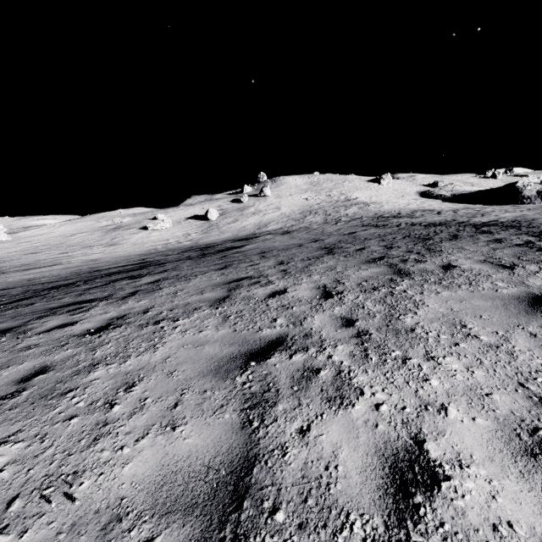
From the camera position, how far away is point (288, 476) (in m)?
1.82

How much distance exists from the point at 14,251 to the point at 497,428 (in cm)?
4743

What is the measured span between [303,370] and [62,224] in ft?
202

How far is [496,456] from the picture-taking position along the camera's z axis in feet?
6.09

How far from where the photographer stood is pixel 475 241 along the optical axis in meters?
8.98

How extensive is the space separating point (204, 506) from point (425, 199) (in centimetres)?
6959

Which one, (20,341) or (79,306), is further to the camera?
(79,306)

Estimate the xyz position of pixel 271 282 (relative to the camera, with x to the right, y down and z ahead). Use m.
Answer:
(0.01, 0.28, 6.66)

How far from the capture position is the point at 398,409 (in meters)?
2.30

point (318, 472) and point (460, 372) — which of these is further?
point (460, 372)

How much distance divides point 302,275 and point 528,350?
4586mm

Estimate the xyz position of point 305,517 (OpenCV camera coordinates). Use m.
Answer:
(0.20, 1.43, 1.58)

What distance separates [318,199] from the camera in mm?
58031

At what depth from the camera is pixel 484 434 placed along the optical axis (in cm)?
203

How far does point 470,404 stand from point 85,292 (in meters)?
9.41

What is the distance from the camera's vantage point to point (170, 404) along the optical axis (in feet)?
8.49

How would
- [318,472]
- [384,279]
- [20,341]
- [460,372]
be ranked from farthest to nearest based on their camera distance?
[384,279] → [20,341] → [460,372] → [318,472]

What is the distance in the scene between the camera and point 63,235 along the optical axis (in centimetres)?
4256

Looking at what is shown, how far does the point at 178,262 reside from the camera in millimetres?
13695

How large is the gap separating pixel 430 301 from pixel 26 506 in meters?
5.13

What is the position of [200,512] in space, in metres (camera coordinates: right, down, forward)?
(-0.43, 1.47, 1.65)

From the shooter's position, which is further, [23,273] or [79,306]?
[23,273]

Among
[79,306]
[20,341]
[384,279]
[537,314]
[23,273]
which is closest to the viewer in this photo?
[537,314]
